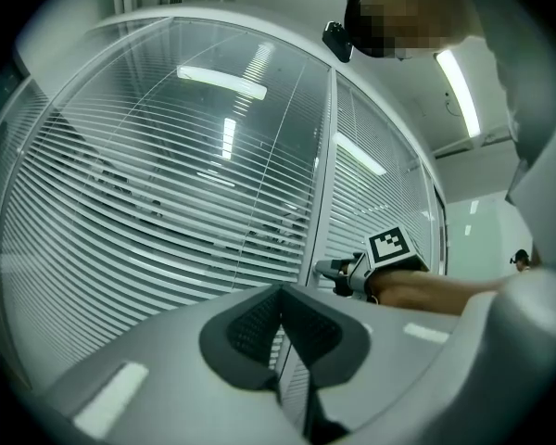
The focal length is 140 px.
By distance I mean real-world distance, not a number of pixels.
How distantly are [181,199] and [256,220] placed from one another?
0.167 meters

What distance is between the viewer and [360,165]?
1.637 ft

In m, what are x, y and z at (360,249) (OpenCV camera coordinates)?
(0.276, 0.094, 0.426)

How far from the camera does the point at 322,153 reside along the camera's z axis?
16.11 inches

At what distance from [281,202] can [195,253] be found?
22.3cm

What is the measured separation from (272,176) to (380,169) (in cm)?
57.4

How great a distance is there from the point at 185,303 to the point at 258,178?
1.038ft

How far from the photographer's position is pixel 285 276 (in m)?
0.321

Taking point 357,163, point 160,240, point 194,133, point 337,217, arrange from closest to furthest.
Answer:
point 160,240 → point 194,133 → point 337,217 → point 357,163

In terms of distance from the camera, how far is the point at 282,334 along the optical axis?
289mm

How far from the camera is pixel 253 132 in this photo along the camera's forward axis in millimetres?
339

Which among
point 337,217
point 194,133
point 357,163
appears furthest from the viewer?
point 357,163

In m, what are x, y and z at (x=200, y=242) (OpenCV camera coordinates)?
(-0.157, 0.041, 0.264)

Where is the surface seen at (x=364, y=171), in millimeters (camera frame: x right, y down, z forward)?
(358, -209, 502)

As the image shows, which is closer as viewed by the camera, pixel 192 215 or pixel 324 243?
pixel 192 215

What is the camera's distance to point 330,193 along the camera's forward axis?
369mm

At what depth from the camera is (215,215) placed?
0.282 metres

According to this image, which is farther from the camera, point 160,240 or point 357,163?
point 357,163

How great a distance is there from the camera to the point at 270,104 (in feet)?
1.227

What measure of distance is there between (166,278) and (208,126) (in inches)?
14.28

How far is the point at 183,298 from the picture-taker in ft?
0.751

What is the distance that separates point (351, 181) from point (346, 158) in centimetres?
9.6

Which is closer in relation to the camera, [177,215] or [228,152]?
[177,215]
